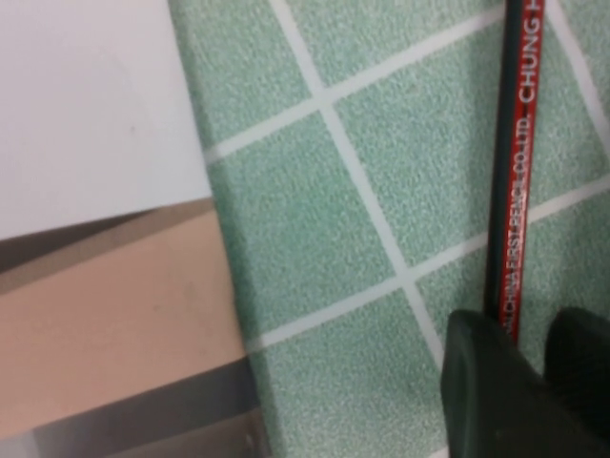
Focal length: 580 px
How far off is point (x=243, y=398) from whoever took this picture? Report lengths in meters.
0.116
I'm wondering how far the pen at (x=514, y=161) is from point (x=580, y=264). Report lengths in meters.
0.025
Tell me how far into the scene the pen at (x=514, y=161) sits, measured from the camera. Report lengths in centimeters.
10.9
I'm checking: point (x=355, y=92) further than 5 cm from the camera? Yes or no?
Yes.
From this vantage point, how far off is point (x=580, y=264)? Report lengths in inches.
4.5
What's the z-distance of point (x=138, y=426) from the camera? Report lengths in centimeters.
11.8
